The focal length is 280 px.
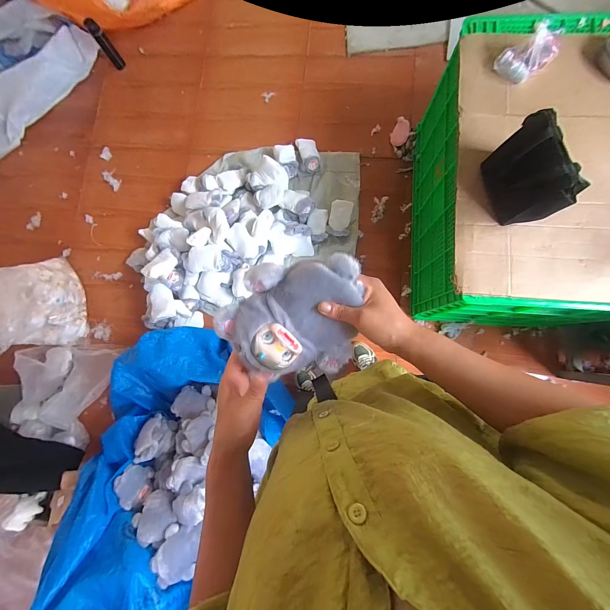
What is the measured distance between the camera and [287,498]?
8.92 inches

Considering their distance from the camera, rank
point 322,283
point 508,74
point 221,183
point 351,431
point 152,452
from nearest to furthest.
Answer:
1. point 351,431
2. point 322,283
3. point 508,74
4. point 152,452
5. point 221,183

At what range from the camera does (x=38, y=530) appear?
1501 millimetres

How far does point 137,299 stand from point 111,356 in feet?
1.125

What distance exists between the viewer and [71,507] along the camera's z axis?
1.181 metres

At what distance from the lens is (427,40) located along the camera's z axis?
4.935ft

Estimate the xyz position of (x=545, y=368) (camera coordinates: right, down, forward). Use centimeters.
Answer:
(114.8, 30.2, 135.7)

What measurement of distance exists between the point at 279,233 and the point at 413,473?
1257mm

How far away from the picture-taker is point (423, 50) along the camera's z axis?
1.499 metres

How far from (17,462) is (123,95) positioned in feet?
6.621

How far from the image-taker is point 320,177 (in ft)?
4.912

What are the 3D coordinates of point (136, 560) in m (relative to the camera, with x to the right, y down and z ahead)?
(-0.600, 0.910, 1.014)

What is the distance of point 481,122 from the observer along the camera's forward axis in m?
0.886

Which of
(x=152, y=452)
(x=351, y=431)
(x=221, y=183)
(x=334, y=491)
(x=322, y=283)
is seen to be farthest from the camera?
(x=221, y=183)

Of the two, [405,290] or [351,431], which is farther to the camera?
[405,290]

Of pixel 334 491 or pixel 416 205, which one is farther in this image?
pixel 416 205

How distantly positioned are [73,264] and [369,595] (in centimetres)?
197.9

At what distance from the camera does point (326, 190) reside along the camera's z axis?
149.5 centimetres

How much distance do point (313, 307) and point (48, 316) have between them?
1605mm

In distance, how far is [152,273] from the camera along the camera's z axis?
134.6 cm

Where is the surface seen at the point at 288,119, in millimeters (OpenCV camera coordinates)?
(-90, -1016, 1559)

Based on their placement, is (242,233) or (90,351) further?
(90,351)

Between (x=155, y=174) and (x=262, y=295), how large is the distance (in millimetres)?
1600
